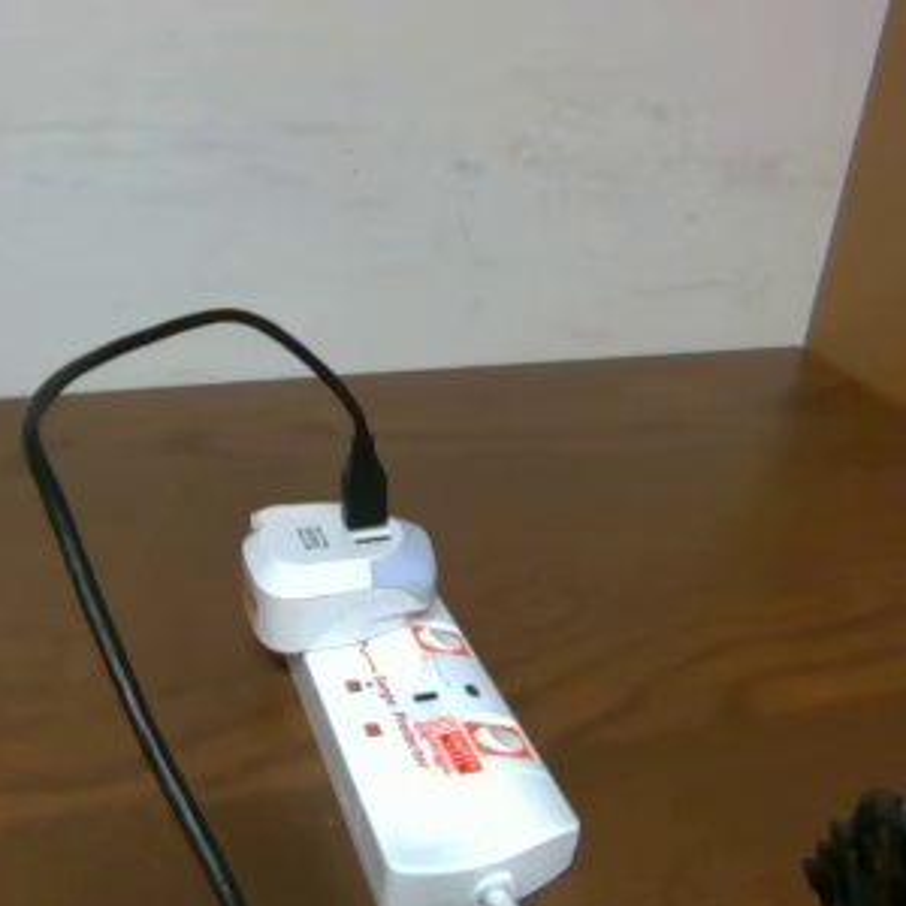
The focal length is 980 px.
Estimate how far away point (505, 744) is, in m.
0.309
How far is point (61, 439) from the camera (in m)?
0.557
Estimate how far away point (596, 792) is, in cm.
33.2
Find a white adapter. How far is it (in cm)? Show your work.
Pixel: (333, 578)
Opposite edges: (246, 579), (433, 579)
Apparent size = 433 - 246 = 187 px
Actual size ≈ 6.8 cm
Distance from the camera = focal length × actual size / apparent size = 980 × 6.8 / 187 = 35.6 cm
